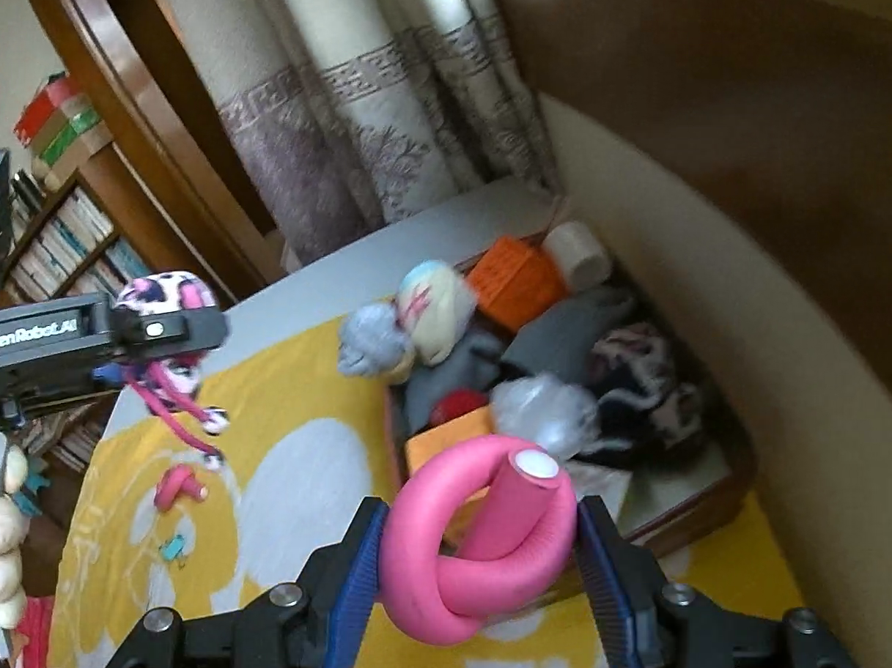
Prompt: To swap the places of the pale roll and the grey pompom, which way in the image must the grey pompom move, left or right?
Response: Right

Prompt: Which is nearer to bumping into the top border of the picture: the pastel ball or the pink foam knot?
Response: The pastel ball

